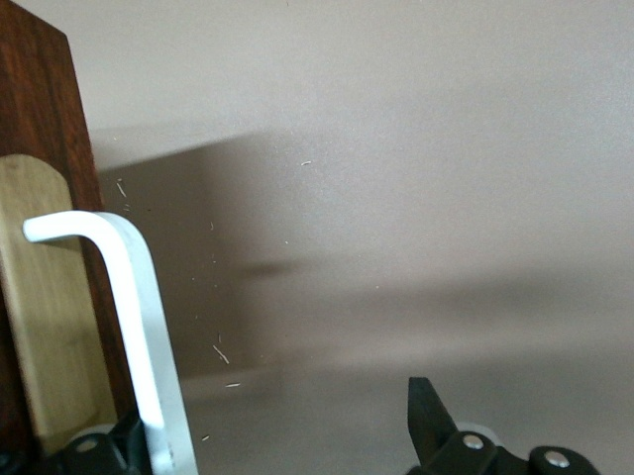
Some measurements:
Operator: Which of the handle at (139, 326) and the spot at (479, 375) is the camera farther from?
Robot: spot at (479, 375)
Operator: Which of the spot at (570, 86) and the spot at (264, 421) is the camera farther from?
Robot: spot at (264, 421)
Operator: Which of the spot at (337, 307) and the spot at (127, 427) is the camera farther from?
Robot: spot at (337, 307)
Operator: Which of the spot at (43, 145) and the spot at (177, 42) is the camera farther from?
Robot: spot at (177, 42)
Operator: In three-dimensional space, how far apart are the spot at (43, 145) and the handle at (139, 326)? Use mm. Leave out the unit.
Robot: 82
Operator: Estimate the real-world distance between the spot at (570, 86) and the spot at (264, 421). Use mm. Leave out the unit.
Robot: 299
